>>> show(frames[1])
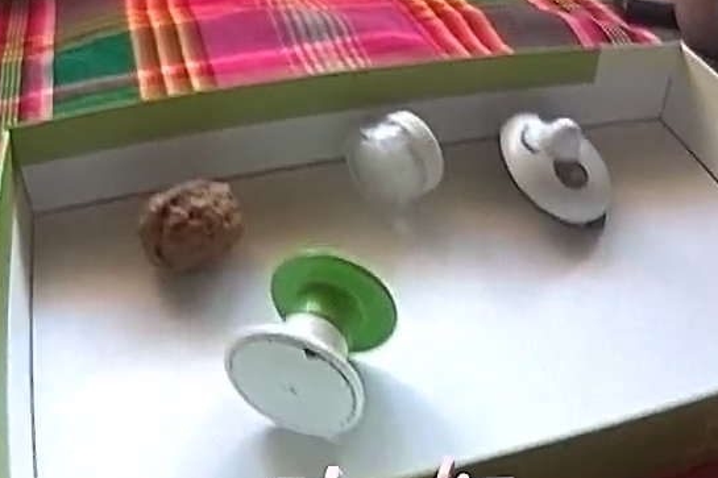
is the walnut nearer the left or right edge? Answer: Left.
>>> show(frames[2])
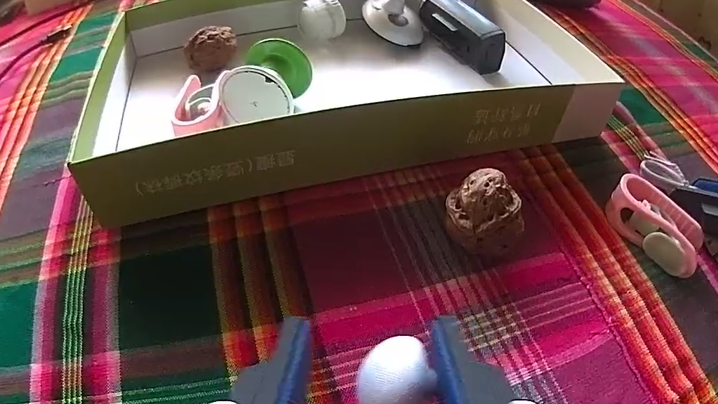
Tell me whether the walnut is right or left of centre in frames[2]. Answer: Right.
